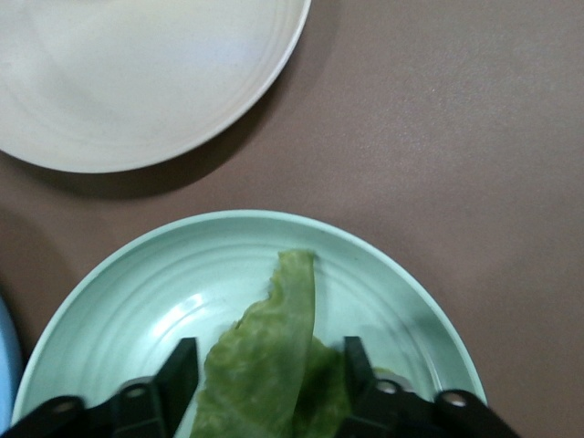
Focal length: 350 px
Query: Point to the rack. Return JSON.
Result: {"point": null}
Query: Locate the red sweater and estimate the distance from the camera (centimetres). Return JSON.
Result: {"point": null, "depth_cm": null}
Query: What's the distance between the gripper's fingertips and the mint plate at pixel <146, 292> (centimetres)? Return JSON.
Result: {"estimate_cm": 6.2}
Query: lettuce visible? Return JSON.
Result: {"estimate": true}
